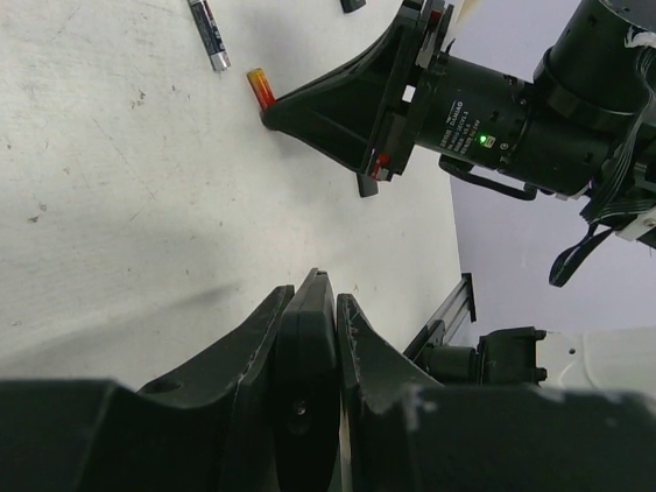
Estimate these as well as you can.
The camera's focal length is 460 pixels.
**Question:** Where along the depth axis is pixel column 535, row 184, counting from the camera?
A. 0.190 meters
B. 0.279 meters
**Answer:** B.

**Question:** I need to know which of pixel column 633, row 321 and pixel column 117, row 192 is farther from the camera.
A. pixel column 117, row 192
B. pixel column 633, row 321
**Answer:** B.

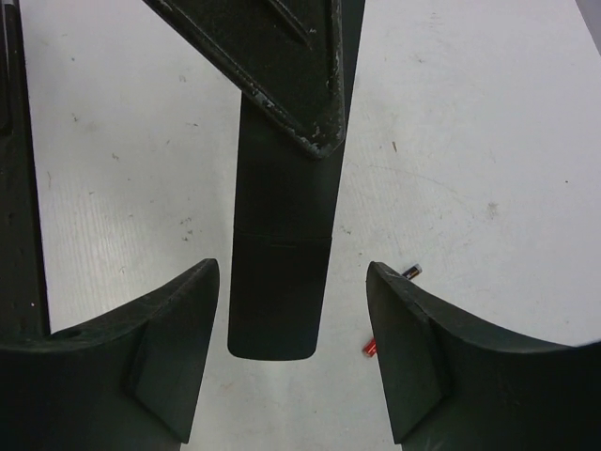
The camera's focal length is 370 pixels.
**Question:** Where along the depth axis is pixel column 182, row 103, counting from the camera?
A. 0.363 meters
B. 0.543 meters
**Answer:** A.

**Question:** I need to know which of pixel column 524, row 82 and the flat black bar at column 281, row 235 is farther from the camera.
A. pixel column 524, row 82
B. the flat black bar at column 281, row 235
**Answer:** A.

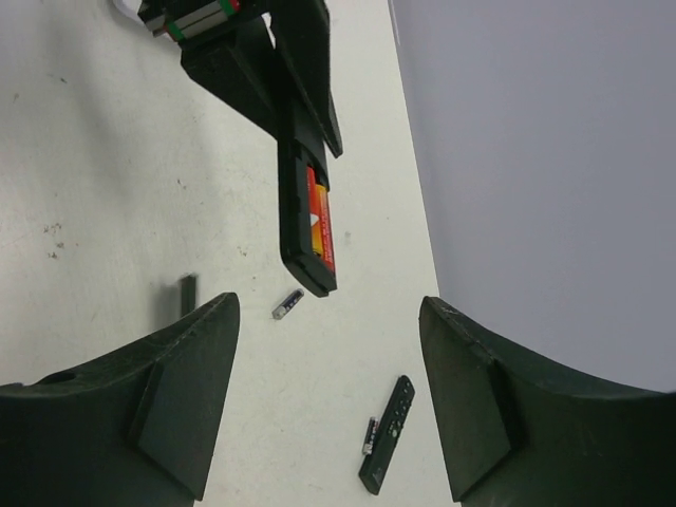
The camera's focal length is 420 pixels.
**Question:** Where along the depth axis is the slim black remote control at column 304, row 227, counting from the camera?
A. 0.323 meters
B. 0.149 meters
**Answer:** B.

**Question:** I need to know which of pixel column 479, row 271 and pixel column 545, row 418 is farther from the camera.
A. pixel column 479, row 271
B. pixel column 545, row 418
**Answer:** A.

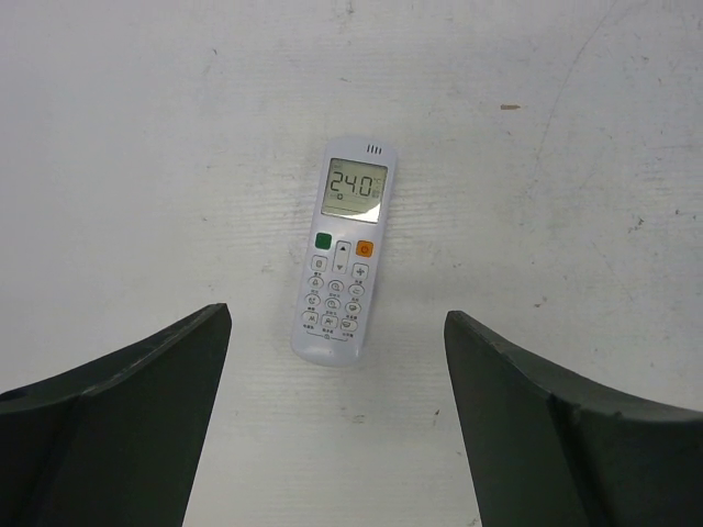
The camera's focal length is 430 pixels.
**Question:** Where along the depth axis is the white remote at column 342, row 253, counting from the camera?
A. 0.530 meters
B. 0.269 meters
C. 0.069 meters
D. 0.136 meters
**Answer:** B.

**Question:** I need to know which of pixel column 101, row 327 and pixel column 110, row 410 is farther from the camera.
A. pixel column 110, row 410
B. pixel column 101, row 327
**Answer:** B.

